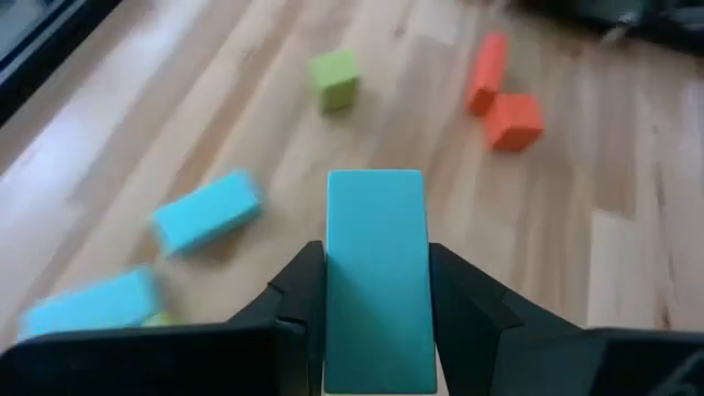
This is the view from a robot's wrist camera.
Input: If each object's y is its pixel distance from the top edge of the image, which is farther from zero, the cyan block at pixel [375, 274] or the green cube at pixel [333, 80]?
1. the green cube
2. the cyan block
Output: 2. the cyan block
Input: Lowering the maximum range of a depth filter until one of the cyan block at pixel [375, 274] or the green cube at pixel [333, 80] is dropped, which goes first?
1. the cyan block
2. the green cube
Output: 2. the green cube
Input: Scanning upward from the bottom edge of the image, which of the green cube at pixel [333, 80] or the cyan block at pixel [375, 274] do you hit first?
1. the cyan block
2. the green cube
Output: 1. the cyan block
